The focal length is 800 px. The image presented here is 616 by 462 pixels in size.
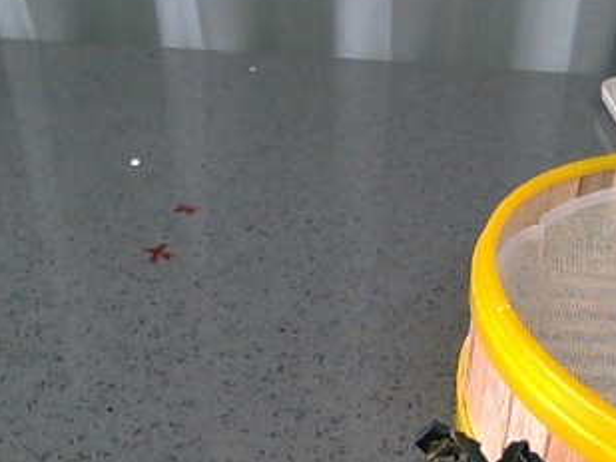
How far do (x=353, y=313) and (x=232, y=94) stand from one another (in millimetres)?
315

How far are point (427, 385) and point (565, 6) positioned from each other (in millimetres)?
440

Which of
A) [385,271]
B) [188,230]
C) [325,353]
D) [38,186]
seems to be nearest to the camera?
[325,353]

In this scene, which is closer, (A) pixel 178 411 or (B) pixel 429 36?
(A) pixel 178 411

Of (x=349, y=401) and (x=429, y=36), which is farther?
(x=429, y=36)

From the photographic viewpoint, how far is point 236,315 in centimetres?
34.2

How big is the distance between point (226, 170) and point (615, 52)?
0.369 meters

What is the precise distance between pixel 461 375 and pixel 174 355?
0.376 ft

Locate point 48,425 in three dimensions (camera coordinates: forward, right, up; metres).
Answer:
(0.281, -0.089, -0.067)

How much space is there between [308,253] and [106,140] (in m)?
0.195

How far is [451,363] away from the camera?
308mm

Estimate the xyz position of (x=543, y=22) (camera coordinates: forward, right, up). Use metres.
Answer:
(0.649, 0.192, 0.169)

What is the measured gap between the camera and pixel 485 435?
233 mm

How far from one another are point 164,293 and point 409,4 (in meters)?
0.395

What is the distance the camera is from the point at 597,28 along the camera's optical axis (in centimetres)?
63.9

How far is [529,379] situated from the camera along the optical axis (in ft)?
0.660

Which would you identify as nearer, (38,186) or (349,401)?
(349,401)

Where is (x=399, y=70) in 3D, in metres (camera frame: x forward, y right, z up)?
(0.691, 0.079, 0.135)

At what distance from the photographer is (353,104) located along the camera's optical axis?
0.605m

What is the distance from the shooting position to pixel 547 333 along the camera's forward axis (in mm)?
272

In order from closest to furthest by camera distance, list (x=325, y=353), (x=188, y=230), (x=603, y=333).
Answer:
(x=603, y=333) → (x=325, y=353) → (x=188, y=230)

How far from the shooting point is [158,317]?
34.1cm

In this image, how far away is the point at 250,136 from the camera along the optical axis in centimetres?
53.7
